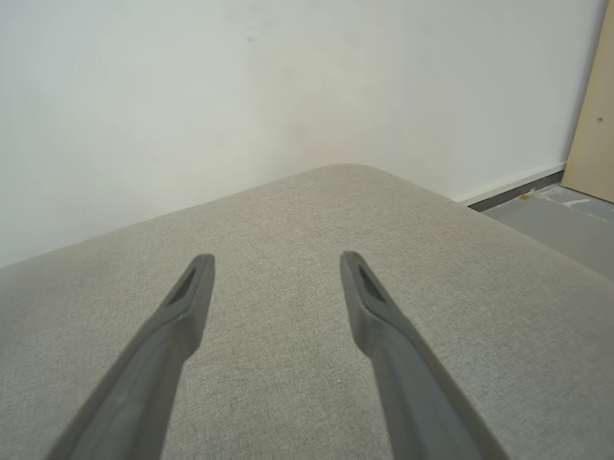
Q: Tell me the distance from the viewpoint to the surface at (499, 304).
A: 0.226 m.
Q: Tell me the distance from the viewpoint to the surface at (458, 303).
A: 0.230 m.
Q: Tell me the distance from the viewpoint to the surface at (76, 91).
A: 0.485 m.
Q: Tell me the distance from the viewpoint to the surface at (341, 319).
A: 0.227 m.
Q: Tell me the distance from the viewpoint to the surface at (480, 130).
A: 0.787 m.
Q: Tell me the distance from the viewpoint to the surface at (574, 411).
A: 0.160 m.
